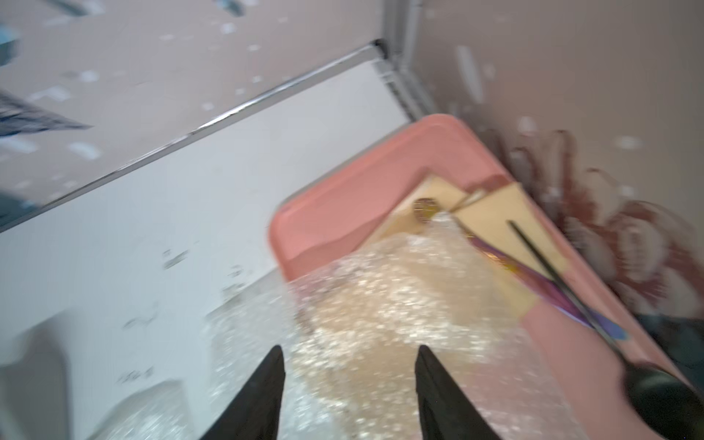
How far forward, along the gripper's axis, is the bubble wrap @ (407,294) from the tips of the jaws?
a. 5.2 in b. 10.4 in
a
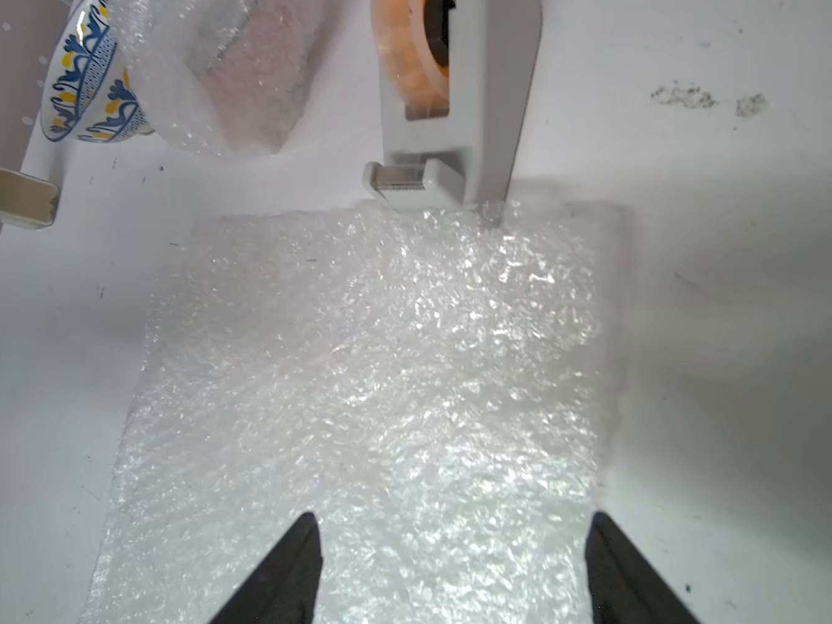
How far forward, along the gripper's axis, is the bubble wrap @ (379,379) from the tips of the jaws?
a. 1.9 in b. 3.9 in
b
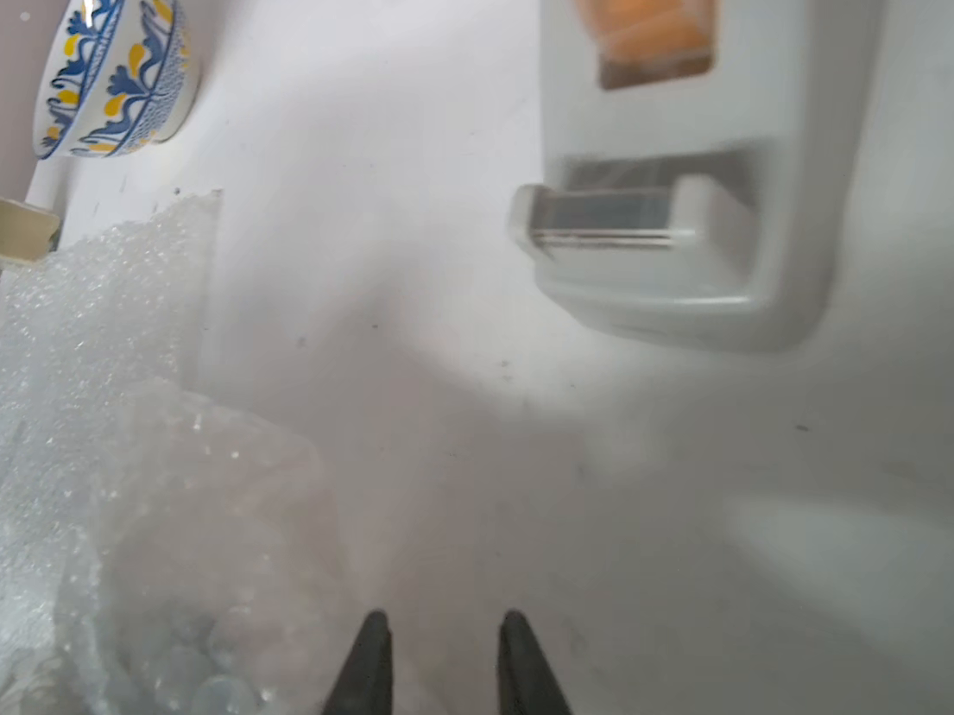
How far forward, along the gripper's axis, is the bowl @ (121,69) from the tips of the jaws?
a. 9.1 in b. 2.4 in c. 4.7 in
a
